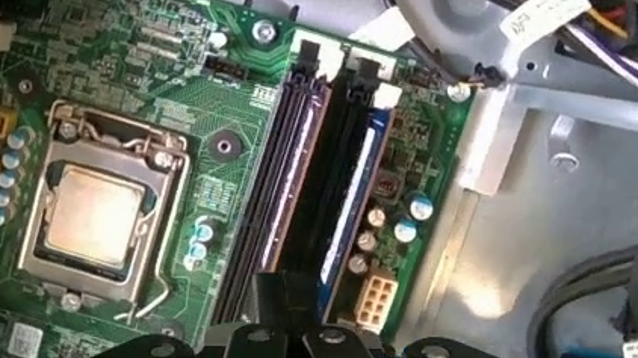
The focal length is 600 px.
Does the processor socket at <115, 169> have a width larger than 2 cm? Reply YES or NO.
YES
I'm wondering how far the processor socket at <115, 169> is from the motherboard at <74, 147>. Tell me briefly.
The Euclidean distance from the motherboard at <74, 147> to the processor socket at <115, 169> measures 1.7 cm.
